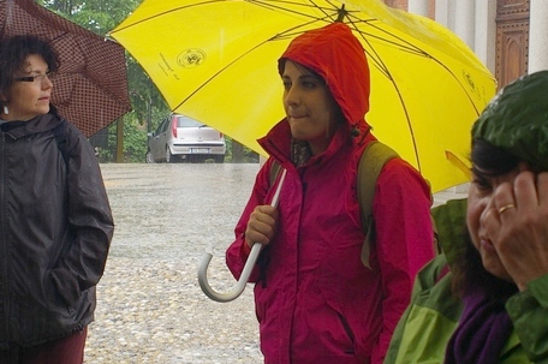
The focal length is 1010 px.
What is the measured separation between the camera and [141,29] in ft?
13.1

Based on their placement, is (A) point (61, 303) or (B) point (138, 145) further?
(B) point (138, 145)

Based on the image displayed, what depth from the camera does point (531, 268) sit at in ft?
5.15

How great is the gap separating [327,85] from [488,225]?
66.2 inches

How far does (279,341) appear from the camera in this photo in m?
3.20

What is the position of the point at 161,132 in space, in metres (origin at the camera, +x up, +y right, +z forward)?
(1.74, -3.96, 35.48)

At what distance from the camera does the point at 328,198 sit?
3.20 metres

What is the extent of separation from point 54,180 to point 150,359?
3.87 m

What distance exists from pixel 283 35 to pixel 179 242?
9.51 meters

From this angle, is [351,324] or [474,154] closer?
[474,154]

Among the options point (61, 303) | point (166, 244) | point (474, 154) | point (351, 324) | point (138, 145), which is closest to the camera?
point (474, 154)

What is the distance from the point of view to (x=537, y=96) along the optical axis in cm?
162

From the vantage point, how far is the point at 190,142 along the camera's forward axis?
33.4 m

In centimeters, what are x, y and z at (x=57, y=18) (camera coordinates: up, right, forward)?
(65, -86, 395)

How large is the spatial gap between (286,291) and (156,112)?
42972 millimetres

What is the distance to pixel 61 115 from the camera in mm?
4173

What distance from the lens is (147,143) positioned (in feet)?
137

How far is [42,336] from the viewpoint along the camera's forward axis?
12.0 ft

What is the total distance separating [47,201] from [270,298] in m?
0.97

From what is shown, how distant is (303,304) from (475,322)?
143cm

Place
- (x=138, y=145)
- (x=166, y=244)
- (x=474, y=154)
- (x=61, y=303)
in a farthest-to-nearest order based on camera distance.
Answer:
(x=138, y=145) → (x=166, y=244) → (x=61, y=303) → (x=474, y=154)

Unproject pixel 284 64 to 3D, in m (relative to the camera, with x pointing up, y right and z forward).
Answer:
(0.39, 0.03, 3.34)
